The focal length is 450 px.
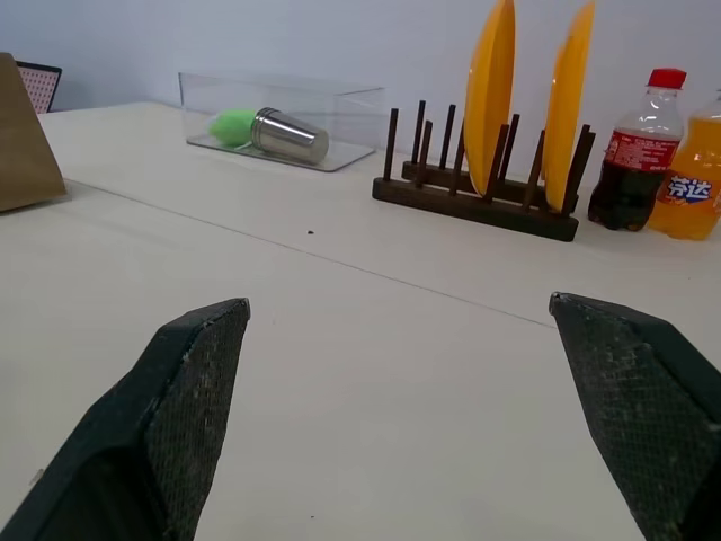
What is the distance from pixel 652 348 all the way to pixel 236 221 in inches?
14.14

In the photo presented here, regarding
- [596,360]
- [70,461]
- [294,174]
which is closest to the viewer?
[70,461]

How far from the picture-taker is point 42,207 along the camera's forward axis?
1.271 ft

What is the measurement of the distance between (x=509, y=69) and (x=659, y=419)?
14.18 inches

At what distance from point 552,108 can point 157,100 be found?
72.4 centimetres

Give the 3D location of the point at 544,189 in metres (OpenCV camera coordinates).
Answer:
(0.178, -0.075, 0.415)

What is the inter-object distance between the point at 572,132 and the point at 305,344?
27.0cm

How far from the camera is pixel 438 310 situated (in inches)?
11.47

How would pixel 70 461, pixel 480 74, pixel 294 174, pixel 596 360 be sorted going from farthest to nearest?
pixel 294 174 → pixel 480 74 → pixel 596 360 → pixel 70 461

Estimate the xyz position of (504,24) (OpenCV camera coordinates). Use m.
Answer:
(0.115, -0.189, 0.340)

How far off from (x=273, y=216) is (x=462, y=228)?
17.7 centimetres

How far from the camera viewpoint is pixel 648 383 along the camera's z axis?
0.227 ft

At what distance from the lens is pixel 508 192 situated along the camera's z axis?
45.8cm

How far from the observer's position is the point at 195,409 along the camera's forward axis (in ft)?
0.237

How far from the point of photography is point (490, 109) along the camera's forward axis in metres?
0.357

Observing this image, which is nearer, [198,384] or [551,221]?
[198,384]

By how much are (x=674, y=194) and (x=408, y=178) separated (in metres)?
0.266

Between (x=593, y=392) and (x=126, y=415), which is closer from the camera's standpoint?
(x=126, y=415)

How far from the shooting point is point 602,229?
0.446m

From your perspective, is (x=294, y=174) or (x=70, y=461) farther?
(x=294, y=174)

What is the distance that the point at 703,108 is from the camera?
0.400m

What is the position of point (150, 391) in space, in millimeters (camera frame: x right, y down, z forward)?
(-29, 17, 63)

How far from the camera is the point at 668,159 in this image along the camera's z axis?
39.8 cm
